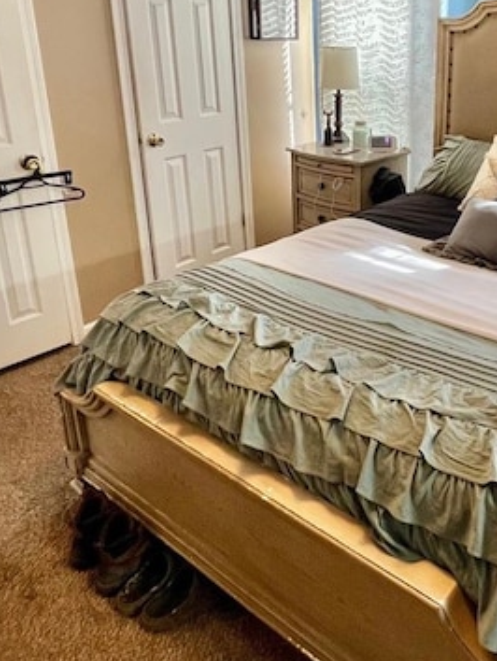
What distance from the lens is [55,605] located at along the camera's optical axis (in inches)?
78.9

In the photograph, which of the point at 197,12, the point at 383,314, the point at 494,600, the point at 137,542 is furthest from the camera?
the point at 197,12

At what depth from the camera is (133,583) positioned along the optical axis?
1957mm

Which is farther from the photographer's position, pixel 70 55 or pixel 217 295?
pixel 70 55

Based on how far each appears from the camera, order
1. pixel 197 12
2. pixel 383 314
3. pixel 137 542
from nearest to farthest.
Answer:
pixel 383 314 < pixel 137 542 < pixel 197 12

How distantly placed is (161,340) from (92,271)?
1725 mm

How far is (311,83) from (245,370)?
297 centimetres

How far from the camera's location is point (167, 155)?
3357 mm

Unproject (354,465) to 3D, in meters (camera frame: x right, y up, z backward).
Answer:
(0.24, -0.27, -1.30)

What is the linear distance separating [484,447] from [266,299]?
87cm

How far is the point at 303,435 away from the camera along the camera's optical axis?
1.38 metres

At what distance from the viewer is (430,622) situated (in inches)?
48.0

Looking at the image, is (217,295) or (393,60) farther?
(393,60)

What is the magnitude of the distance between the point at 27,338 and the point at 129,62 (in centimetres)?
144

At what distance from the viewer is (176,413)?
171 centimetres

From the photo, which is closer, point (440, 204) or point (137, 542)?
point (137, 542)

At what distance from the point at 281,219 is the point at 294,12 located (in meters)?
1.36

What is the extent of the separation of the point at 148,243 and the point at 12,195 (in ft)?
2.47

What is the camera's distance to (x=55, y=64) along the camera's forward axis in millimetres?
2843

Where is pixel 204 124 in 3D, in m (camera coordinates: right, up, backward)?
(-0.23, 1.22, -3.43)

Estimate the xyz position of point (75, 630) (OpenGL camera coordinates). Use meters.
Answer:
(-0.42, -0.77, -1.92)

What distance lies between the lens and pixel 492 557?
3.56ft

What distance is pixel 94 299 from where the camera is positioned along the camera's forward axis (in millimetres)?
3389
